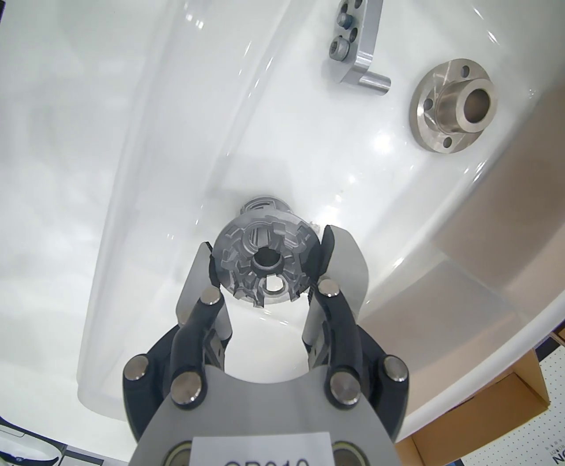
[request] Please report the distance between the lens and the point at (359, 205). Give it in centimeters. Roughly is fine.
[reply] 17 cm.
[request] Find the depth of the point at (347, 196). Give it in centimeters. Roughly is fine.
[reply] 16 cm.
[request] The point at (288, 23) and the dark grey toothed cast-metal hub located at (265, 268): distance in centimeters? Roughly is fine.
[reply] 14 cm.
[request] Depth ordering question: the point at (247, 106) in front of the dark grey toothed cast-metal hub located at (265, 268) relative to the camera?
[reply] No.
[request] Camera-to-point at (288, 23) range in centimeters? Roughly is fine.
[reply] 12 cm.
